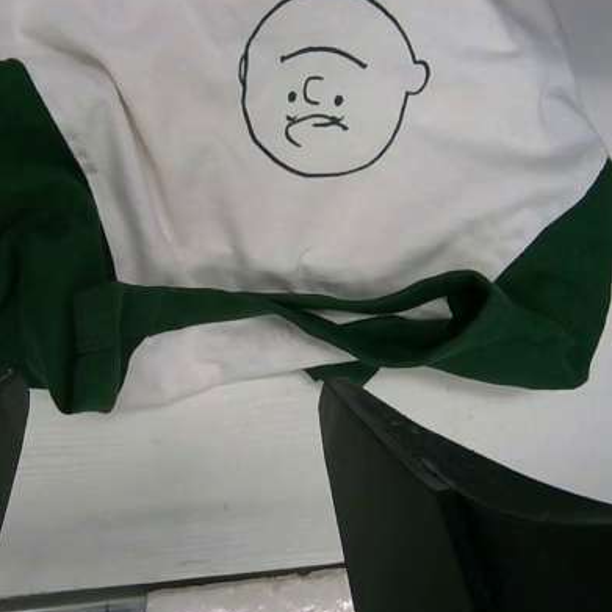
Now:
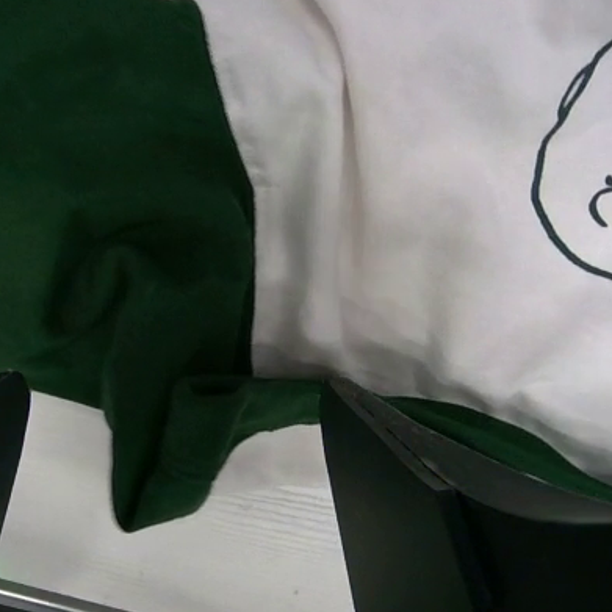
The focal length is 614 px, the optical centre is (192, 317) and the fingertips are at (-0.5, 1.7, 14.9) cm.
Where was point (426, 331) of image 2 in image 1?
[228, 243]
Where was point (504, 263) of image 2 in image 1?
[255, 183]
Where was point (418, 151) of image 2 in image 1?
[175, 123]
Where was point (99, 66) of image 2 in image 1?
out of view
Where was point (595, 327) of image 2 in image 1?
[323, 207]
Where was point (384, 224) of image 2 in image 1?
[173, 176]
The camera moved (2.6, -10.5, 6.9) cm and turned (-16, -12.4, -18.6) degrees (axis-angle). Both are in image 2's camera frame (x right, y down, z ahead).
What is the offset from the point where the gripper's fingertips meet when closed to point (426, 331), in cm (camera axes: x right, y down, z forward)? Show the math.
In image 1: (228, 243)
Lens distortion: small
With the camera's turn undone = (228, 243) rotated by (16, 12.4, 18.6) degrees = (427, 94)
Disparity in y = 94 - 331 = -237 px
Pixels from centre = 94 - 317 = -223 px
Depth = (focal length * move down - pixels from centre * move ahead) / disparity = (614 * (-10.5) - (-223) * 6.9) / (-237) = (-6447 - (-1538.7)) / (-237) = -4908.3 / (-237) = 20.7 cm
Right of the camera = (x - centre x) * depth / focal length = (426 - 192) * 20.7 / 614 = 7.9 cm
Down from the camera = (y - centre y) * depth / focal length = (331 - 317) * 20.7 / 614 = 0.5 cm
Offset = (right, down, depth) - fingertips = (7.9, 0.5, 20.7) - (-0.5, 1.7, 14.9) = (8.4, -1.2, 5.8) cm
Would closing now pinch that exact spot? no
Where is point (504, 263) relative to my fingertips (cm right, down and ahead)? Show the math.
In image 1: (255, 183)
Lens distortion: small
With the camera's turn undone = (255, 183) rotated by (16, 12.4, 18.6) degrees = (486, 32)
Disparity in y = 32 - 263 = -231 px
Pixels from centre = 32 - 317 = -285 px
Depth = (focal length * move down - pixels from centre * move ahead) / disparity = (614 * (-10.5) - (-285) * 6.9) / (-231) = (-6447 - (-1966.5)) / (-231) = -4480.5 / (-231) = 19.4 cm
Right of the camera = (x - centre x) * depth / focal length = (504 - 192) * 19.4 / 614 = 9.9 cm
Down from the camera = (y - centre y) * depth / focal length = (263 - 317) * 19.4 / 614 = -1.7 cm
Offset = (right, down, depth) - fingertips = (9.9, -1.7, 19.4) - (-0.5, 1.7, 14.9) = (10.4, -3.4, 4.5) cm
Would closing now pinch that exact spot? no
